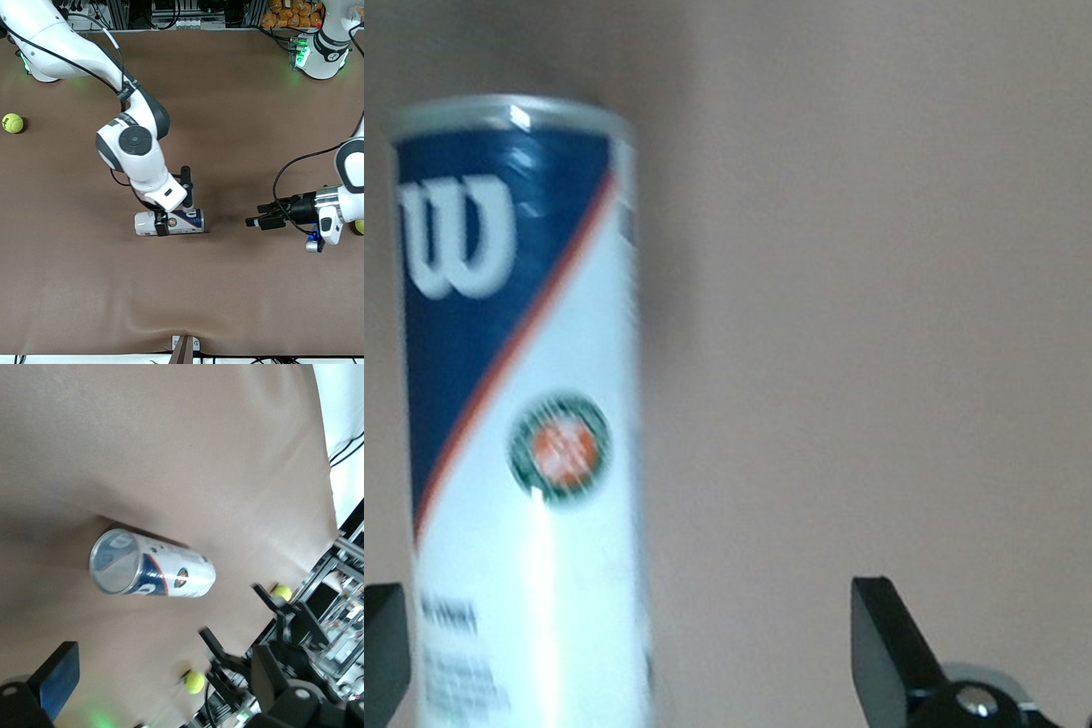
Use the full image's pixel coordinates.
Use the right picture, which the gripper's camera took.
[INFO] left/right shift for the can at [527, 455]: Left by 3 cm
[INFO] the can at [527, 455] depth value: 18 cm
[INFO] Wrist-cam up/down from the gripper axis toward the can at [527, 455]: Up
